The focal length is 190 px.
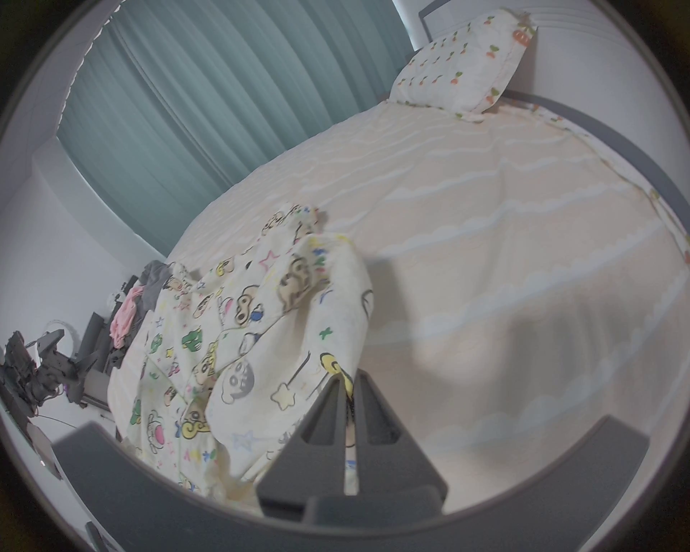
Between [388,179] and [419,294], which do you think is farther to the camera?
[388,179]

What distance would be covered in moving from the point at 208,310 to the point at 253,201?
1.281 ft

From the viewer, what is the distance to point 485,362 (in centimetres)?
8.8

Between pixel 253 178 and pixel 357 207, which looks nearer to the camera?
pixel 357 207

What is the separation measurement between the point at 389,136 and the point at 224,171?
150.6cm

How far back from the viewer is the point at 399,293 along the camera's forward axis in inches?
5.49

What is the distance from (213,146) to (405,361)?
5.829 feet

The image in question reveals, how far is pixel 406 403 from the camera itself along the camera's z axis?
9.4 cm

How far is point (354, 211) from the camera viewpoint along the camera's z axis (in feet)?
0.742

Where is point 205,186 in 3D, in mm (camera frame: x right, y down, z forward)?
(-1239, -794, 1309)

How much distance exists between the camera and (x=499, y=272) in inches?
4.35

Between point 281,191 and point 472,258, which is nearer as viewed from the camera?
point 472,258

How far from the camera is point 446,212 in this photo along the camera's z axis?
16.1 centimetres

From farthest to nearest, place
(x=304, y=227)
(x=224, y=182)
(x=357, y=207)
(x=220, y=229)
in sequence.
(x=224, y=182), (x=220, y=229), (x=357, y=207), (x=304, y=227)

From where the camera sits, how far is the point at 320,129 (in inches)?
42.96

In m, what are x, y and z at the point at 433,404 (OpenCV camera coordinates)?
(0.051, 0.074, 0.088)

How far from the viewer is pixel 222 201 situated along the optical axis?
87.8 cm

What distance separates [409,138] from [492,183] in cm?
23.4

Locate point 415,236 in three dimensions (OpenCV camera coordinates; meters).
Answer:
(0.065, -0.036, 0.162)

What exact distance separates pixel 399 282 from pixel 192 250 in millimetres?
770

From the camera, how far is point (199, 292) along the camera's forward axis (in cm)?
27.0

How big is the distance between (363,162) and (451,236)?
0.854 ft

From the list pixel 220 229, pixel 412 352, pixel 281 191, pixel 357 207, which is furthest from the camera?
pixel 220 229
